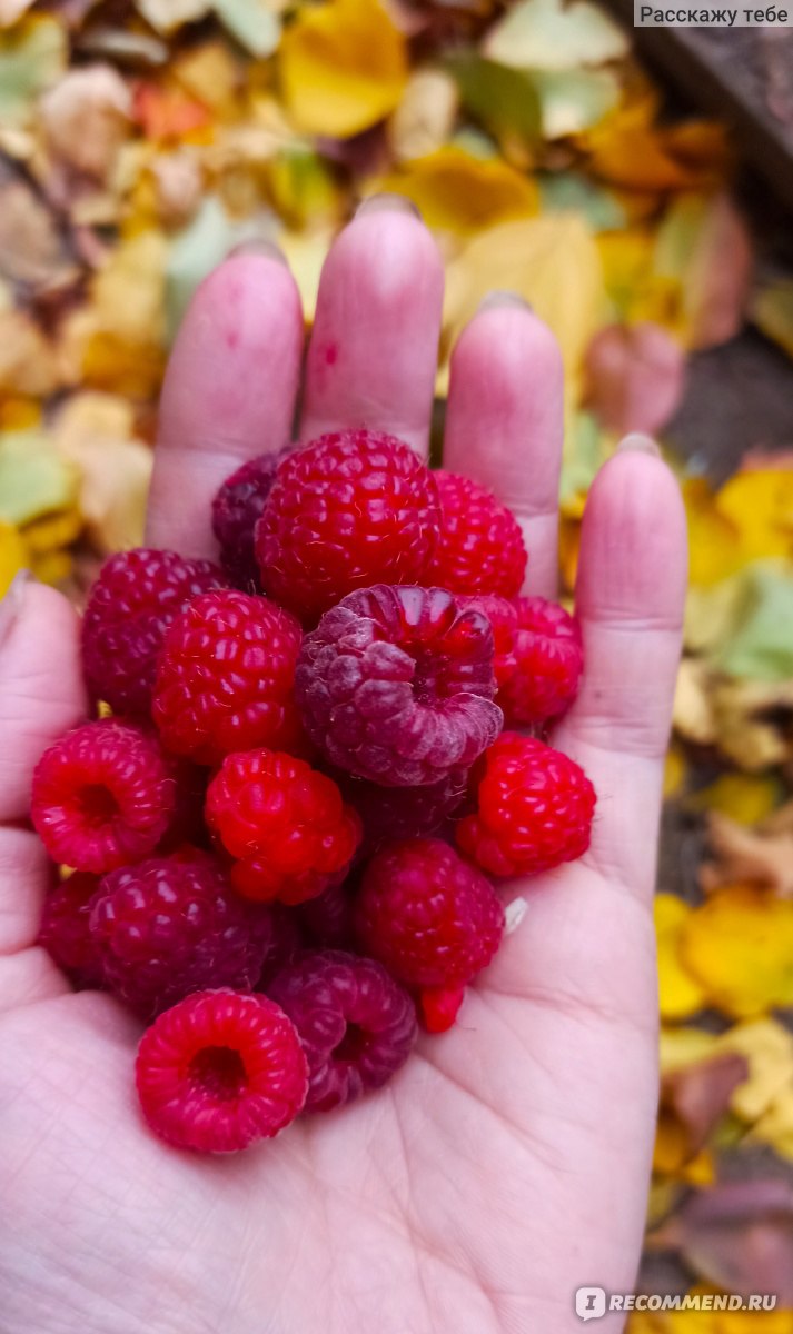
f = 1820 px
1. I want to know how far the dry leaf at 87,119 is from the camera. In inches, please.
20.3 in.
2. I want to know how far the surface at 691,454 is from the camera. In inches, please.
21.3 in.
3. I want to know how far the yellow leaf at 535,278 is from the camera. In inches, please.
20.3 in.
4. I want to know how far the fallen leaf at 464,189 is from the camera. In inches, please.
20.7 in.
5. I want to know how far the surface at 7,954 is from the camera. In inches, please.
15.3 in.
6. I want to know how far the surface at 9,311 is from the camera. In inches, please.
20.2 in.
